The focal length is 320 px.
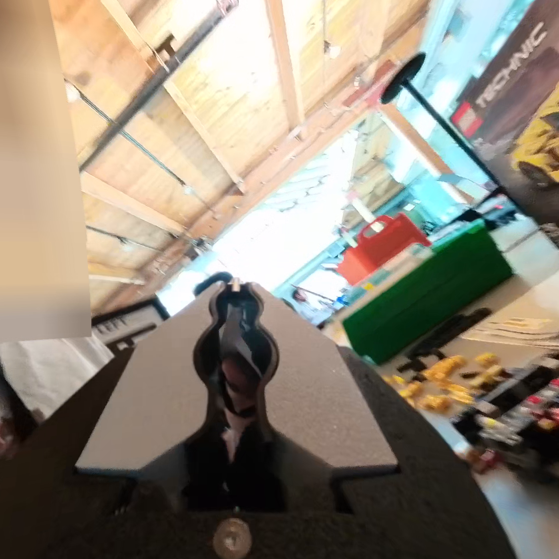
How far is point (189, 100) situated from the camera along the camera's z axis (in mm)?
3619

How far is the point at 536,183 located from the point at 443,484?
0.565 metres

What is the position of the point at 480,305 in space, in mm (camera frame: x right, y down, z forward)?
(301, 48, 535)

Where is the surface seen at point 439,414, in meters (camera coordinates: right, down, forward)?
(0.144, 0.127, 0.303)

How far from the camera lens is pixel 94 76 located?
8.900 feet

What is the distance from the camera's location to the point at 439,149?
17.697ft

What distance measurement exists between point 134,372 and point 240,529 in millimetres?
49

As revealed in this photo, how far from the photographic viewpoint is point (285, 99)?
490.2 centimetres

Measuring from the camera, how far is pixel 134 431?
6.3cm

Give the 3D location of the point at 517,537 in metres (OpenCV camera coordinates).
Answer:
(0.111, 0.124, 0.154)

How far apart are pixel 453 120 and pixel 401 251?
0.987 metres

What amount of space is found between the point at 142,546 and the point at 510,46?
0.564 m

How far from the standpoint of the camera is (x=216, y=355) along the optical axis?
0.346ft

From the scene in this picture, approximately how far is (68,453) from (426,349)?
1.593 feet

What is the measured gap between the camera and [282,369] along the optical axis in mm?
85

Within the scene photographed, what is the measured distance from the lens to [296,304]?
4.492 metres

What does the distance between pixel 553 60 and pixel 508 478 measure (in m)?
0.428

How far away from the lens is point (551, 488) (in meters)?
0.169
